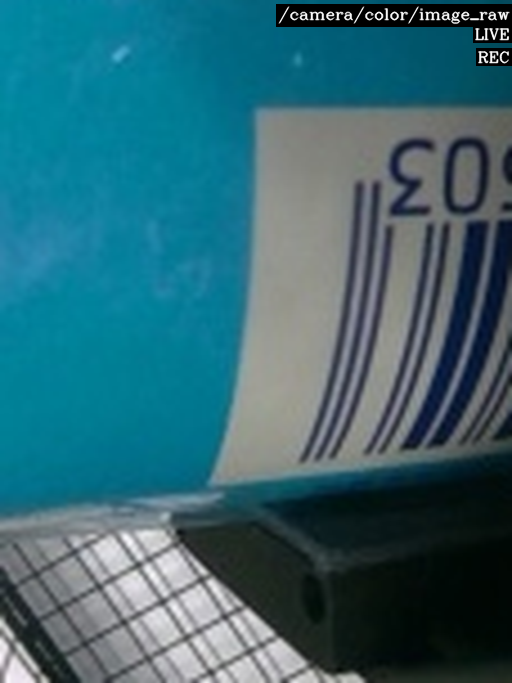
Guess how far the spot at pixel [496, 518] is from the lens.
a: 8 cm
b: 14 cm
a
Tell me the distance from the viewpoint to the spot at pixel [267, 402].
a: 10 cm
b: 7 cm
b
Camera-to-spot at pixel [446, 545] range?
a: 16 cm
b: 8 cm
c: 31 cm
b
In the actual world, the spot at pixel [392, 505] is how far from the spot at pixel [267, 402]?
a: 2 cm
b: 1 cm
a
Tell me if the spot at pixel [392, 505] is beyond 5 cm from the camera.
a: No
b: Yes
b
